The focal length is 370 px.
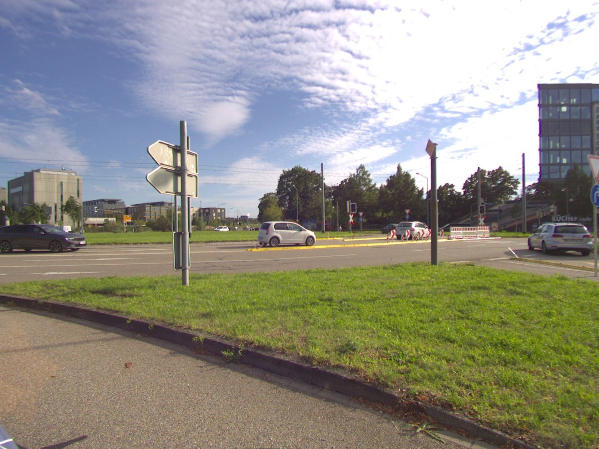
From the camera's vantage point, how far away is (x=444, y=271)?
9697mm

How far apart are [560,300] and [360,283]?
3365mm

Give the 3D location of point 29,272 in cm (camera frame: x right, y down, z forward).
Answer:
(-844, 148, 1109)

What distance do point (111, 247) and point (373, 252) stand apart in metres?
15.4

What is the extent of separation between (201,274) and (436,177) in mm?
7510

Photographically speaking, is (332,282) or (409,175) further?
(409,175)

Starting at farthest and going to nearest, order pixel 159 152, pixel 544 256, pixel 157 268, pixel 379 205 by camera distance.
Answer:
pixel 379 205 > pixel 544 256 > pixel 157 268 > pixel 159 152

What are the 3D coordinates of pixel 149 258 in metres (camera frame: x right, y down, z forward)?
(-6.44, 1.41, 15.55)

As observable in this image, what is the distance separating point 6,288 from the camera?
770cm

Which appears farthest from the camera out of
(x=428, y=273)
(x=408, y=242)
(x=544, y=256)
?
(x=408, y=242)

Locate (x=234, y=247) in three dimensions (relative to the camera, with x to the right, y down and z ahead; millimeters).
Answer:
(-3770, 1307, 21563)

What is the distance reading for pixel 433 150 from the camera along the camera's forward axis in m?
11.8

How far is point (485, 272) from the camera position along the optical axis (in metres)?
9.32

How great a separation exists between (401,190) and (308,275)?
6120cm

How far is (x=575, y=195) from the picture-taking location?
65791mm

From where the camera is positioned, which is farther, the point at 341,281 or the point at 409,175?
the point at 409,175

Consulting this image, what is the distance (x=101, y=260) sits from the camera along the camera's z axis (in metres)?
14.4

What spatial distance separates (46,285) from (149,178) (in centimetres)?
384

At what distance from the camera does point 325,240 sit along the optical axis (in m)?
27.8

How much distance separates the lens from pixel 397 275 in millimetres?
9380

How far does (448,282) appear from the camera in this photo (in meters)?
8.26

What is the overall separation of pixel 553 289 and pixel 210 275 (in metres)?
7.81

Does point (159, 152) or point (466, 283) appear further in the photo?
point (466, 283)
